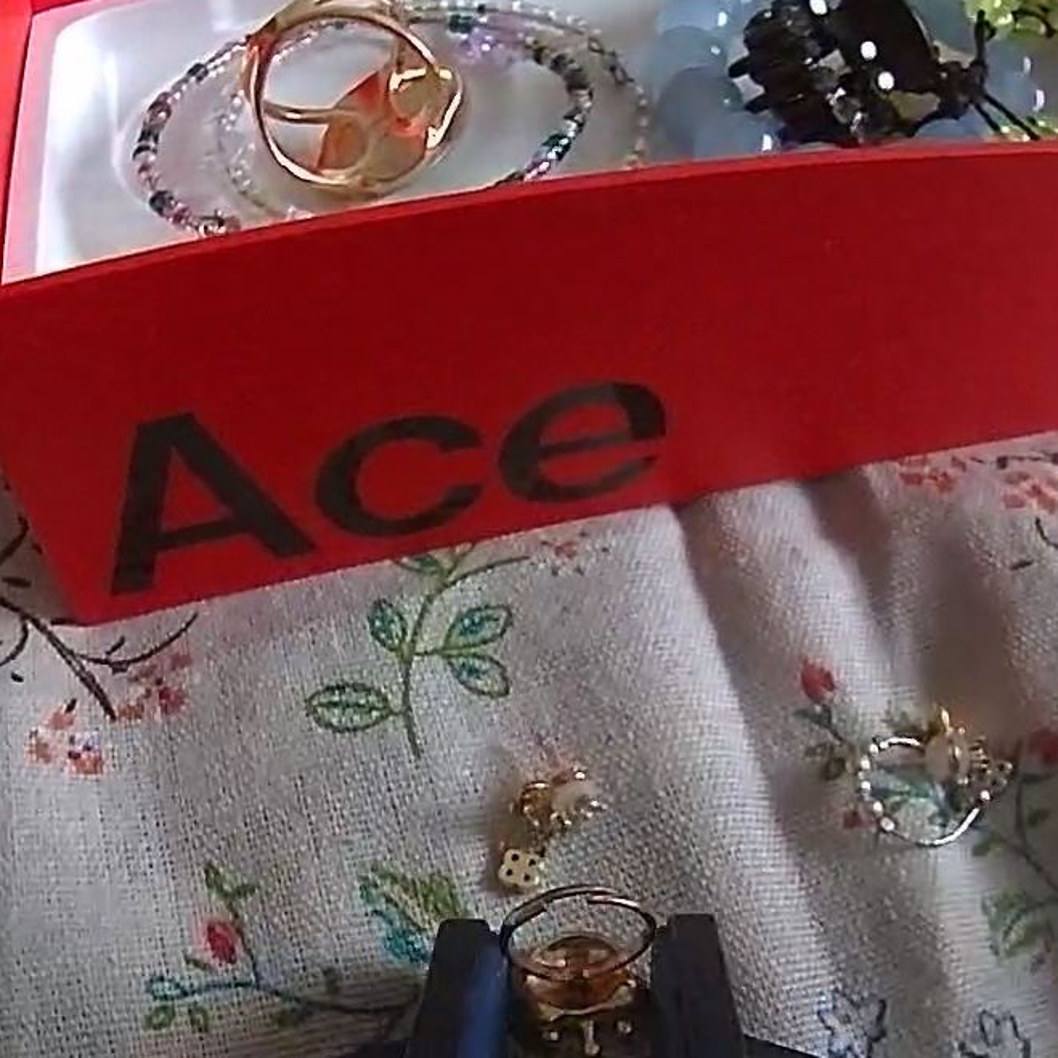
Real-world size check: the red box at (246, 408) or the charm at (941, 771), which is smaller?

charm

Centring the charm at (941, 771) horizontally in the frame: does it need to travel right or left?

left

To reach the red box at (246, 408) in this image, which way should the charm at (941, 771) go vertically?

up

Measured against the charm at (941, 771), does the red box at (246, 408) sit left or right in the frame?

left

